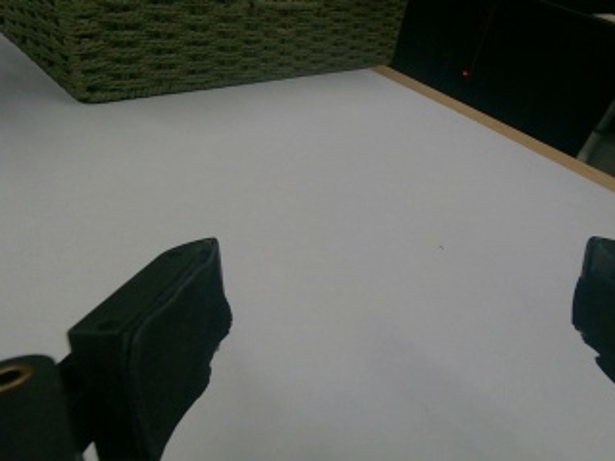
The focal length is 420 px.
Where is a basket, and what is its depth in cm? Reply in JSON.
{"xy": [195, 43], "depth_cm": 34.0}
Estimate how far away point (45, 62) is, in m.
0.319
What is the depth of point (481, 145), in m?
0.418
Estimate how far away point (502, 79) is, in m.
1.805
